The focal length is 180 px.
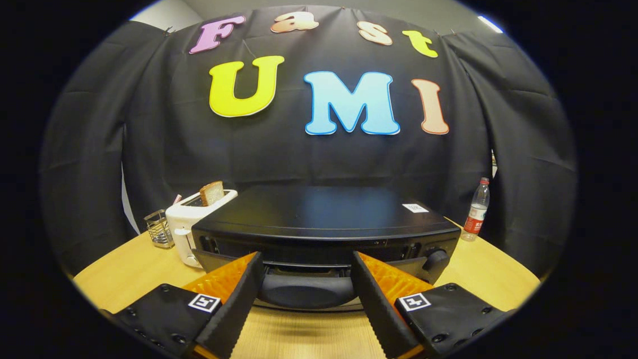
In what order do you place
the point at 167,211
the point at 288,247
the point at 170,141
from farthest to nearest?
the point at 170,141
the point at 167,211
the point at 288,247

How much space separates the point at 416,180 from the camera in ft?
2.172

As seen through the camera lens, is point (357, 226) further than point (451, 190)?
No

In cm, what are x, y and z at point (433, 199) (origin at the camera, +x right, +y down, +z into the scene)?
(49.3, 9.3, 68.0)

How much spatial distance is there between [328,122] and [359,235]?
528mm

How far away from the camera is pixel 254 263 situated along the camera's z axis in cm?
11.7

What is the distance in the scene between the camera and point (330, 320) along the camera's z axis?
196mm

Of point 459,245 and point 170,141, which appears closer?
point 459,245

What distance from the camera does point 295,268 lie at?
0.511 feet

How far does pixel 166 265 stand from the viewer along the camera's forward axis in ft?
0.905

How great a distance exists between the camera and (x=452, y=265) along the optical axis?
30.1cm

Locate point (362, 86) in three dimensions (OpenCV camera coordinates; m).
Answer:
(0.169, -0.411, 0.612)

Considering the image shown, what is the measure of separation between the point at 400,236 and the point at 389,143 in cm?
54.9

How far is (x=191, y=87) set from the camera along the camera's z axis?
549mm

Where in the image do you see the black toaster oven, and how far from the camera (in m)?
[328, 223], 0.202 m

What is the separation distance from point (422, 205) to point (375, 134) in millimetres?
448

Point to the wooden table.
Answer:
[119, 275]

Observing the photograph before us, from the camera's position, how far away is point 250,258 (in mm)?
124

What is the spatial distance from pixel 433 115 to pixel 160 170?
1191 millimetres
